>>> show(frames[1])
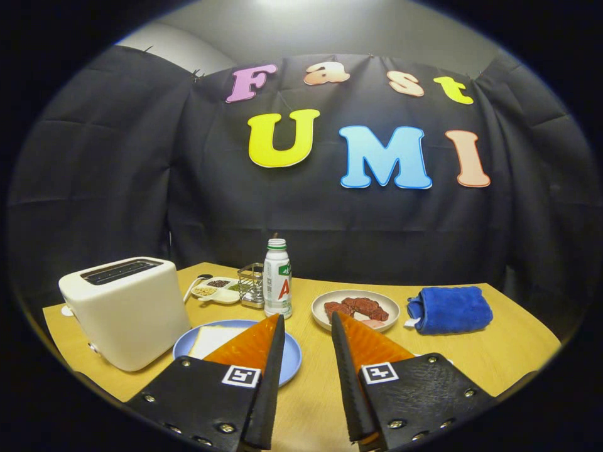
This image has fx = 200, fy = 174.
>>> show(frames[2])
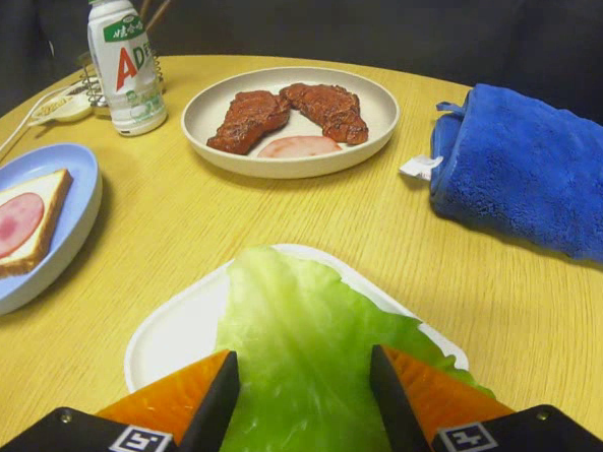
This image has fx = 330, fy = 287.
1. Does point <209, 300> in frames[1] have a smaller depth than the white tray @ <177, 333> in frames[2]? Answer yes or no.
No
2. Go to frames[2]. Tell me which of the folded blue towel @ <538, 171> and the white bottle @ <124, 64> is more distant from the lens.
The white bottle
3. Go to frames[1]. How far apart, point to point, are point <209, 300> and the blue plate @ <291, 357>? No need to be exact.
About 31 centimetres
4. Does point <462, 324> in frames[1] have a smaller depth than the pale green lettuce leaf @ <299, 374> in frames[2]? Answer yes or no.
No
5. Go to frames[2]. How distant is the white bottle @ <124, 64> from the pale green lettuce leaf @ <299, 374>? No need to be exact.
About 35 centimetres
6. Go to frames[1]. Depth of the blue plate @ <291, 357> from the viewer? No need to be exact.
About 25 centimetres
